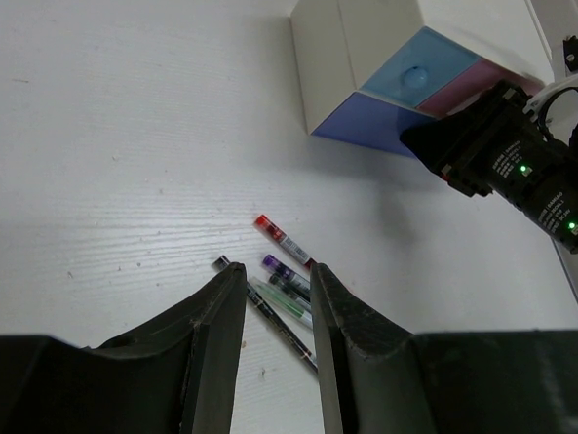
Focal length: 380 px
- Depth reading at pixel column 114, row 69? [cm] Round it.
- approximately 32cm
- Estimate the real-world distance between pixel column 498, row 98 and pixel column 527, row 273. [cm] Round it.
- approximately 32cm
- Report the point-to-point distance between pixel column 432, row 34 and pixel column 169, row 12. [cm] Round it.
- approximately 25cm
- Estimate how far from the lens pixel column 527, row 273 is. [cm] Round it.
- approximately 54cm
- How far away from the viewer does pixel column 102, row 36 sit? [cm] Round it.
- approximately 33cm
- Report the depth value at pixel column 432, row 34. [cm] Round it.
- approximately 29cm
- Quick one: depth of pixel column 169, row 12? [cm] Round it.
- approximately 37cm
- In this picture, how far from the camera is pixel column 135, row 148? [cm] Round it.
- approximately 30cm
